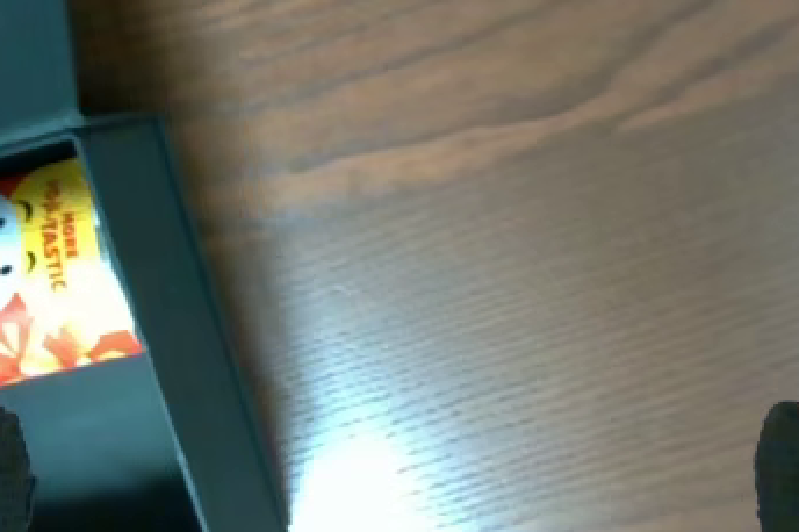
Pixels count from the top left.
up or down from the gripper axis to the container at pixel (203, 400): down
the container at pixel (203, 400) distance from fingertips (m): 0.168
